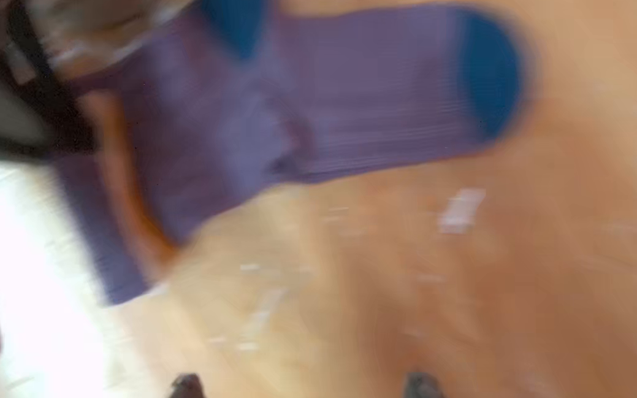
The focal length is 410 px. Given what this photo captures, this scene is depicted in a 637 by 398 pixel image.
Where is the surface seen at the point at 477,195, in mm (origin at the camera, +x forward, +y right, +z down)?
(235, 89, -3)

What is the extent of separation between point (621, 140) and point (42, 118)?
0.31m

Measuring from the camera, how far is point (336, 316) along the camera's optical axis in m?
0.21

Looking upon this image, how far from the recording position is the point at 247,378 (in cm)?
20.3

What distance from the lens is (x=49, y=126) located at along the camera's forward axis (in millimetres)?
145

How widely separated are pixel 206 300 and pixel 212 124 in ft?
0.26

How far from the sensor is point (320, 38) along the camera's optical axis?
22.6 cm

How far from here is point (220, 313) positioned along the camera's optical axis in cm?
20.3

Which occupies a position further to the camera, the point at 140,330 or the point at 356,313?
the point at 356,313

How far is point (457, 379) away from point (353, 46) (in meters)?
0.17

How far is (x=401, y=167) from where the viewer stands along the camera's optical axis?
8.96 inches

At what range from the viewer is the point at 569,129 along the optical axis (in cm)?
25.0

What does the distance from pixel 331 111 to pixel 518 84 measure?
0.383ft

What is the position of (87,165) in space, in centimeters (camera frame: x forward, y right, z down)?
(17.9, -10.2, -1.4)

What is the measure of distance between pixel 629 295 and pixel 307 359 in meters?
0.19

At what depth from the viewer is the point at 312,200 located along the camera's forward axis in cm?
21.7

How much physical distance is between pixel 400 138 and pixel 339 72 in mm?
49

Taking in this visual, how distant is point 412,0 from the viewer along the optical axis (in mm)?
239

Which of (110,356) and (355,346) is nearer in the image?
(110,356)

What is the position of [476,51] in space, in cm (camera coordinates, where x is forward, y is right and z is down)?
(24.2, 9.4, -8.3)
